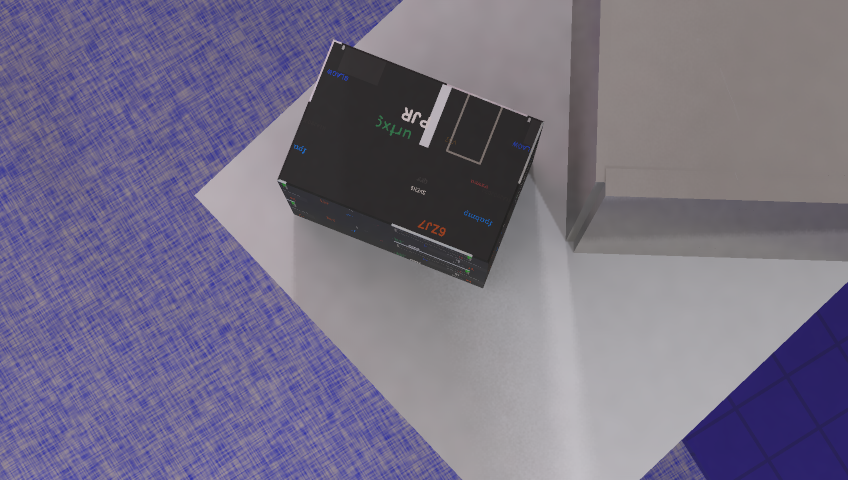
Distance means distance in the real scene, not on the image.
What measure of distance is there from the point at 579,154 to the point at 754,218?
0.10 metres

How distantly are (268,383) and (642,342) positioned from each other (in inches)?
30.33

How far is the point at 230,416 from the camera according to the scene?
2141mm

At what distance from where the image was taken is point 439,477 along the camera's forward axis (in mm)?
2138

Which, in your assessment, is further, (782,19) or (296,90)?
(296,90)

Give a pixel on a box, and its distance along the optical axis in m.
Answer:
[408,163], 1.254 m

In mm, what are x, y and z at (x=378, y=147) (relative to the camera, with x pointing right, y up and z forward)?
(-18, 36, 1255)

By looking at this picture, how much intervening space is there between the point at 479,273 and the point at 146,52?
0.88 metres

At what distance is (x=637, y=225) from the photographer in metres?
1.25

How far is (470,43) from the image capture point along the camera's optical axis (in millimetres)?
1410

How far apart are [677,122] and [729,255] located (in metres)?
0.26

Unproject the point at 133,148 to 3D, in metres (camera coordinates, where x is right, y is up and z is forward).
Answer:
(-0.193, 0.061, 2.156)

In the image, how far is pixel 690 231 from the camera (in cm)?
127.5

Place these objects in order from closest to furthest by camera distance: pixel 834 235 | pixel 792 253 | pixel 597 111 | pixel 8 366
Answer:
pixel 597 111, pixel 834 235, pixel 792 253, pixel 8 366

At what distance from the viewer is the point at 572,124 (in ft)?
4.49

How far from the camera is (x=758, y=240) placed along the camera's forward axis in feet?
4.29

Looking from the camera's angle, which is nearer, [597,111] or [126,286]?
[597,111]

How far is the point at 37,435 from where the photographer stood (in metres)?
2.14
